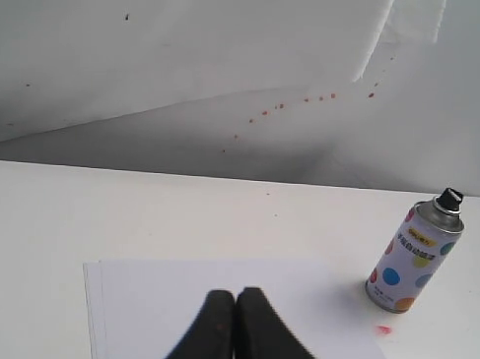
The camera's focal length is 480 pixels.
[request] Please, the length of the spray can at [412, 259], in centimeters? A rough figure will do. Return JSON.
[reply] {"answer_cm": 17}
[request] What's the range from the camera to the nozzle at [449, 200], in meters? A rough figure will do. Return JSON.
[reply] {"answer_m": 0.54}
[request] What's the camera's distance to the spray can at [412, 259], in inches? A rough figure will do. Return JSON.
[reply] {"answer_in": 22}
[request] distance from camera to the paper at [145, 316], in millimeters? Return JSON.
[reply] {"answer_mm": 503}
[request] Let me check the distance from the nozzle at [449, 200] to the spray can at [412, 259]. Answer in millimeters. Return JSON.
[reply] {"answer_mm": 78}
